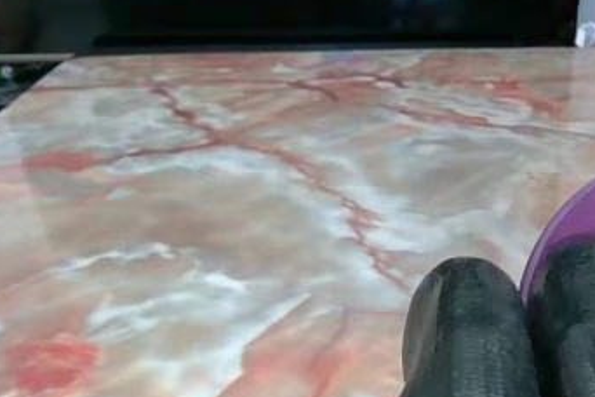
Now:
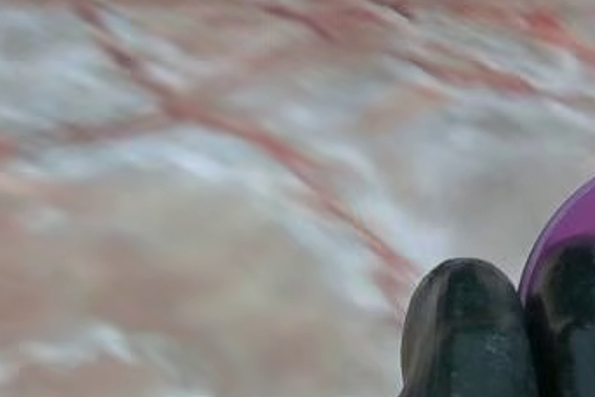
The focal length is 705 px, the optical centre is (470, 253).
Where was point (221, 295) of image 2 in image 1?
[237, 229]
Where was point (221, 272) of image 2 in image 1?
[239, 218]
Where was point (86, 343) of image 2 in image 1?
[143, 250]
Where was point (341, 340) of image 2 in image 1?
[317, 249]
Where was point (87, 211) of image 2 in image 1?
[149, 190]
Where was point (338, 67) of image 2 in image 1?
[340, 114]
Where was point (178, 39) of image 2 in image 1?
[222, 102]
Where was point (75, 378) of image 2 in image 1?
[135, 266]
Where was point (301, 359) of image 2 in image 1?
[288, 258]
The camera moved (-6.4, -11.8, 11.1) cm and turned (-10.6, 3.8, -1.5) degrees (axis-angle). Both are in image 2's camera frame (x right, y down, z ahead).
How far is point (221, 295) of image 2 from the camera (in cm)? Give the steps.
In image 1: (237, 229)
Lens distortion: small
Without the rotation = (237, 229) rotated by (10.6, -3.8, 1.5) degrees = (180, 87)
Disparity in y = 87 − 295 = -208 px
Pixels from centre = 87 − 253 = -166 px
Depth = (focal length × move down − pixels from centre × move ahead) / disparity = (705 × (-11.8) − (-166) × 11.1) / (-208) = (-8319 − (-1842.6)) / (-208) = -6476.4 / (-208) = 31.1 cm
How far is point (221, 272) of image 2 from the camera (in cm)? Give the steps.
In image 1: (239, 218)
Lens distortion: small
Without the rotation = (239, 218) rotated by (10.6, -3.8, 1.5) degrees = (181, 75)
Disparity in y = 75 − 272 = -197 px
Pixels from centre = 75 − 253 = -178 px
Depth = (focal length × move down − pixels from centre × move ahead) / disparity = (705 × (-11.8) − (-178) × 11.1) / (-197) = (-8319 − (-1975.8)) / (-197) = -6343.2 / (-197) = 32.2 cm
